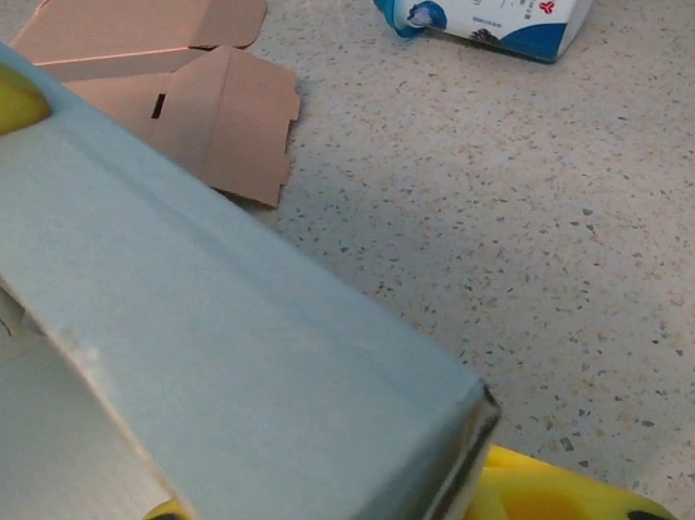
Operator: What move do the gripper fingers need, in their own frame, to reach the paper box near (147, 49) (centimetres)? No need to be exact.
Robot: 16 centimeters left, then 7 centimeters up, then 28 centimeters forward
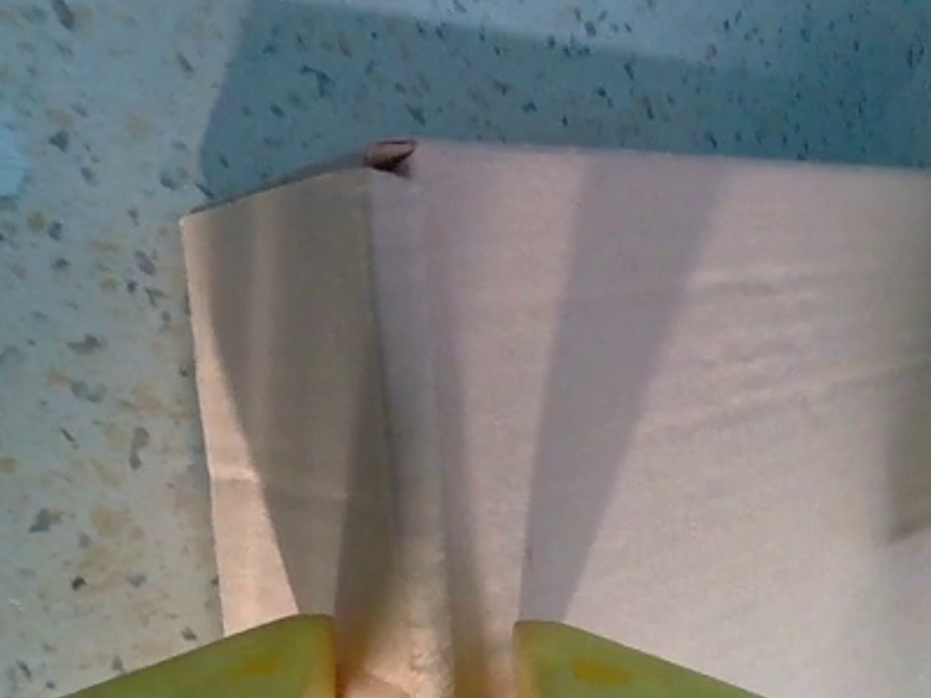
Operator: What move do the gripper fingers need, in their own frame, to reach the paper box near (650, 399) (centimetres)? No need to be exact.
Robot: 3 centimeters right, then 2 centimeters up, then 3 centimeters forward
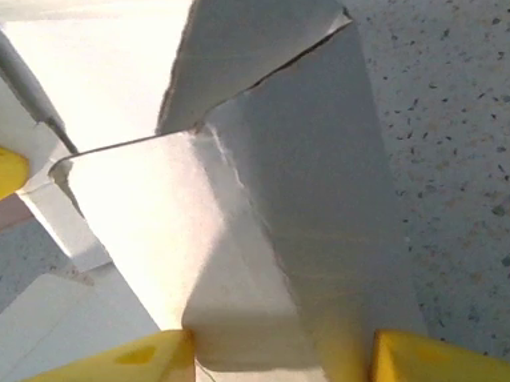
Operator: What move do the gripper fingers need, in their own frame, to reach the paper box near (201, 84) (centimetres)? No need to be exact.
Robot: 1 centimeter left, then 5 centimeters up, then 1 centimeter back
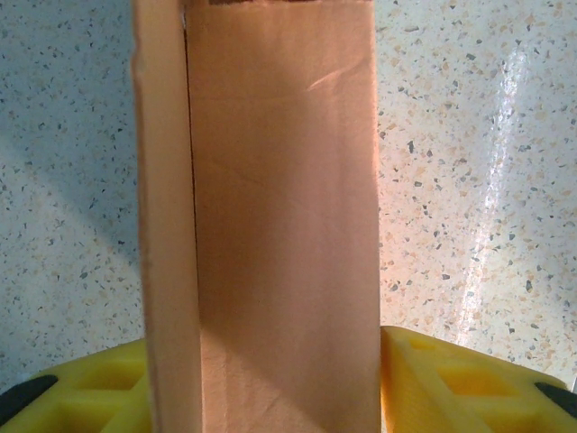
Operator: What move do the gripper fingers need, in their own frame, to reach the box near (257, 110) (centimetres)? No need to be exact.
Robot: 1 centimeter left, then 6 centimeters up, then 1 centimeter forward
